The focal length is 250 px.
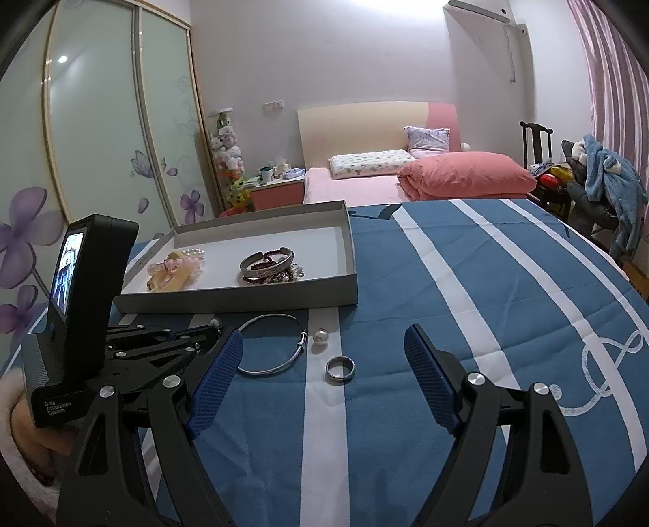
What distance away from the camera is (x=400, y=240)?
1.080 feet

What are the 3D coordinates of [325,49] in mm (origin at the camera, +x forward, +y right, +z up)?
(1593, 14, 1863)

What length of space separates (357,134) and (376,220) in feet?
6.202

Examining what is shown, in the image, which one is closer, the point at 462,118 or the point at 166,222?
the point at 166,222

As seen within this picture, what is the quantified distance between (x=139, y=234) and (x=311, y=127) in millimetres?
1586

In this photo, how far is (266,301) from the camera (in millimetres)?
232

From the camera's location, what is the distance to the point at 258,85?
175.4cm

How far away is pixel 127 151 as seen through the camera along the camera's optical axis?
1011mm

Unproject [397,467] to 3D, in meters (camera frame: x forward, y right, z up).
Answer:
(0.106, 0.043, -0.120)

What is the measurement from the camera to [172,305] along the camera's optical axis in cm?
24.1

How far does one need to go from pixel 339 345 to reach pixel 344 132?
2125mm

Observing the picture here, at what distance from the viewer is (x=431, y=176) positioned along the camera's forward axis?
3.368 feet

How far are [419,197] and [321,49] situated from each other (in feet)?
5.451

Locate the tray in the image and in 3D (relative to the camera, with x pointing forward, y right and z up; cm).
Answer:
[243,302], at (23.4, -7.9, -3.9)

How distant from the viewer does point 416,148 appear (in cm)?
190.3

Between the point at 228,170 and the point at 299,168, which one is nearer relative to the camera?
the point at 228,170

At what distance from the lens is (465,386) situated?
66 millimetres

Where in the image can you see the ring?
(329, 369)

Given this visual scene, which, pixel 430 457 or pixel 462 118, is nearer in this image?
pixel 430 457
